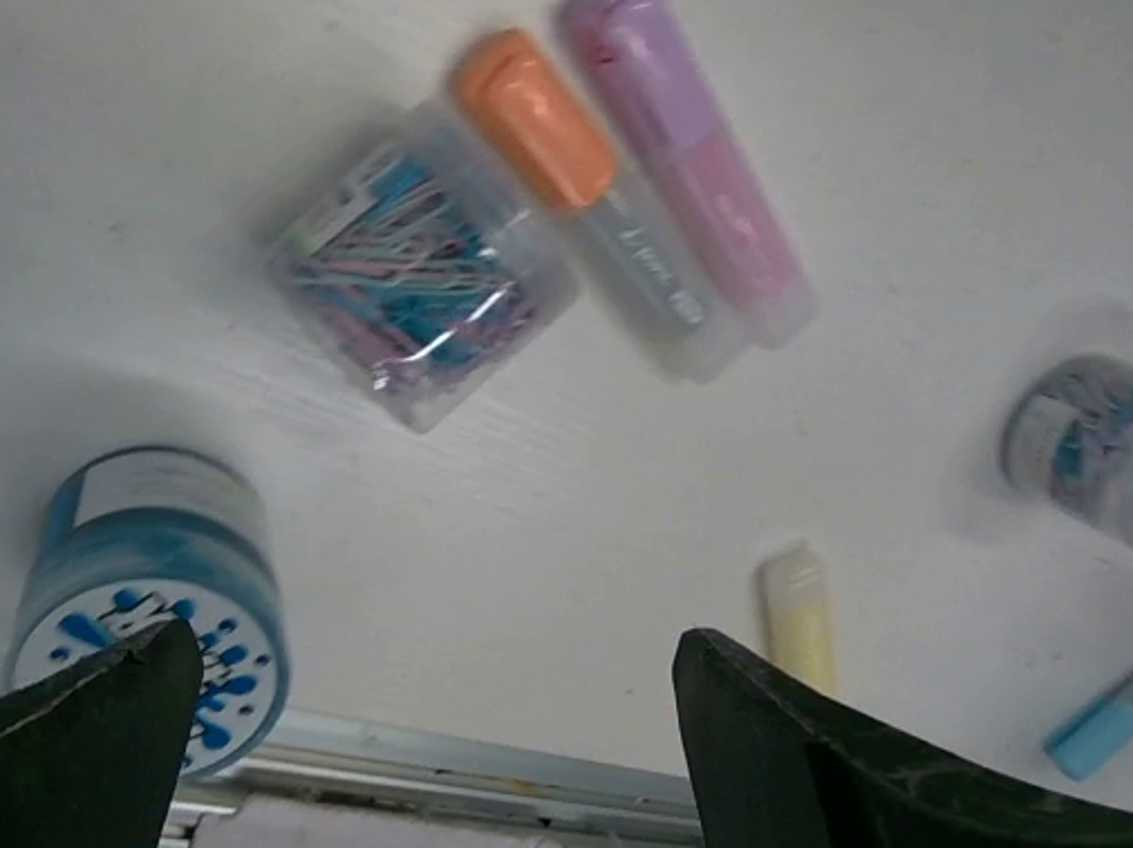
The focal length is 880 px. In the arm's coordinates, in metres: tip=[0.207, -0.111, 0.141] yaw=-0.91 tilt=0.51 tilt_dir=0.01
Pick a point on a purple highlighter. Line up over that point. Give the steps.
Purple highlighter: at (628, 41)
Going straight down, the gripper lands at: (312, 406)
Error right in the picture ≈ 0.082 m
Error up in the picture ≈ 0.093 m
Picture right, in the arm's axes = (cos(yaw), sin(yaw)) = (cos(-0.91), sin(-0.91)) = (0.614, -0.790)
Picture up, in the arm's axes = (-sin(yaw), cos(yaw)) = (0.790, 0.614)
Move = error right × picture right + error up × picture up = 0.082 × (0.614, -0.790) + 0.093 × (0.790, 0.614) = (0.124, -0.008) m
Goal = tip + move = (0.207, -0.111) + (0.124, -0.008) = (0.331, -0.119) m
Length of the move = √(0.124² + (-0.008)²) = 0.124 m
Lined up already (within 0.02 m)? 0.124 ≥ 0.02, so no
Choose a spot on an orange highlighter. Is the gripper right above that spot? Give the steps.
Orange highlighter: at (509, 86)
Going straight down, the gripper lands at: (312, 406)
Error right in the picture ≈ 0.052 m
Error up in the picture ≈ 0.083 m
Picture right, in the arm's axes = (cos(yaw), sin(yaw)) = (cos(-0.91), sin(-0.91)) = (0.614, -0.790)
Picture up, in the arm's axes = (-sin(yaw), cos(yaw)) = (0.790, 0.614)
Move = error right × picture right + error up × picture up = 0.052 × (0.614, -0.790) + 0.083 × (0.790, 0.614) = (0.097, 0.010) m
Goal = tip + move = (0.207, -0.111) + (0.097, 0.010) = (0.304, -0.101) m
Length of the move = √(0.097² + 0.010²) = 0.098 m
Lined up (within 0.02 m)? 0.098 ≥ 0.02, so no
